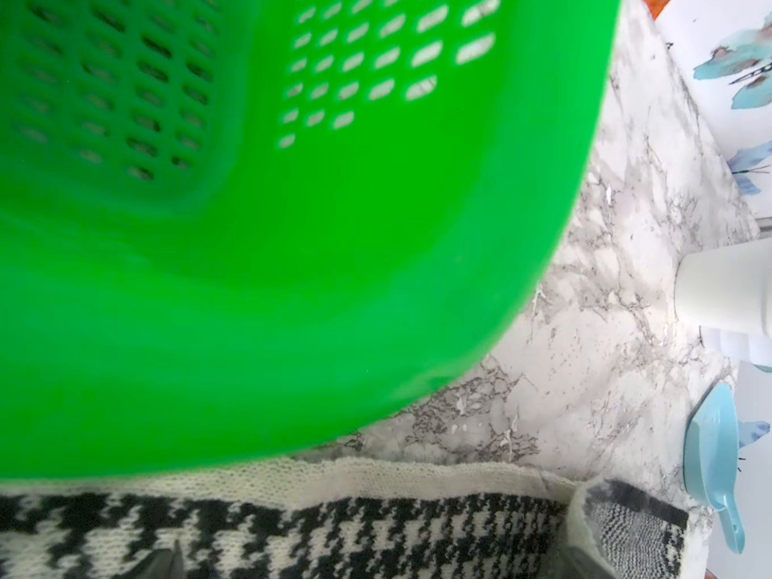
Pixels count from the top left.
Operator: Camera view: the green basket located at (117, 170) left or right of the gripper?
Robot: left
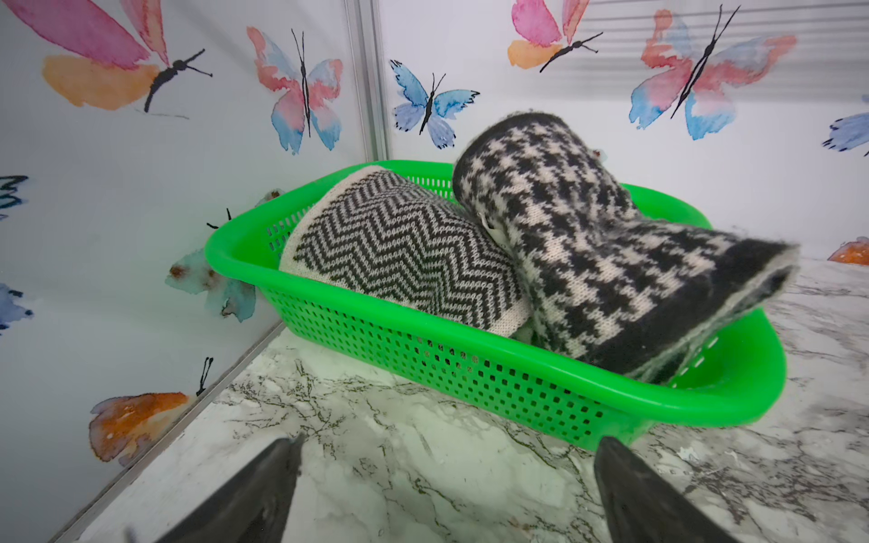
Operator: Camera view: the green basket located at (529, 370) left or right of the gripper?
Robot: right
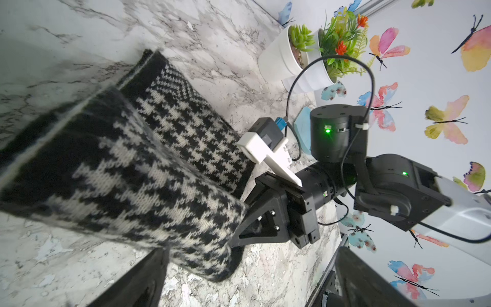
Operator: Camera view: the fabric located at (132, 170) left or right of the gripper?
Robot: left
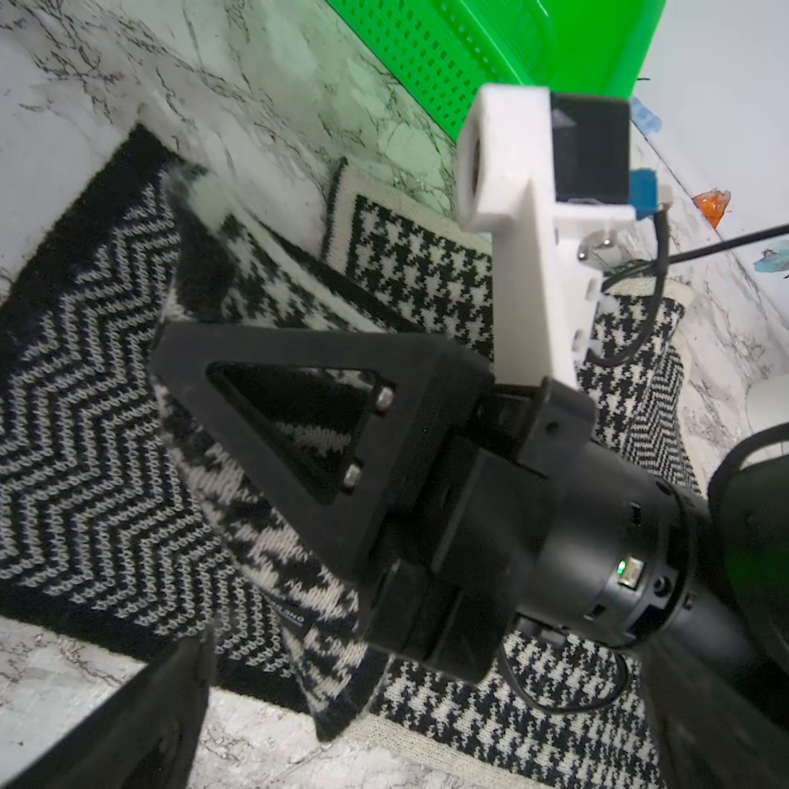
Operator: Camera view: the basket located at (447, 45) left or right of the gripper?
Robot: right
